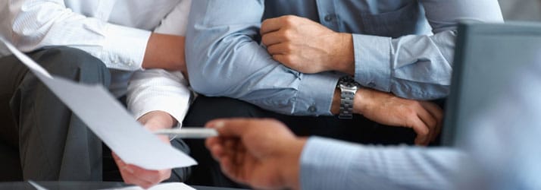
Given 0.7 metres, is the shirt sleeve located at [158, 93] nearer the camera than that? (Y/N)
N

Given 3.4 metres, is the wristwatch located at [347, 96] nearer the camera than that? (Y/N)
Y

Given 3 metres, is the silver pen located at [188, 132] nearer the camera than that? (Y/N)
Y

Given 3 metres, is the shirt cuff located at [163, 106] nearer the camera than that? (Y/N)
Y

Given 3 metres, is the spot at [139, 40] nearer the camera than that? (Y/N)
Y

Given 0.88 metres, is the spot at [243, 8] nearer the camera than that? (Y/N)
N

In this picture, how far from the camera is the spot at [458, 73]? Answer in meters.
roughly 1.18 metres

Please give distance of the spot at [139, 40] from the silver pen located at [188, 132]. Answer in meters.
roughly 0.56 metres

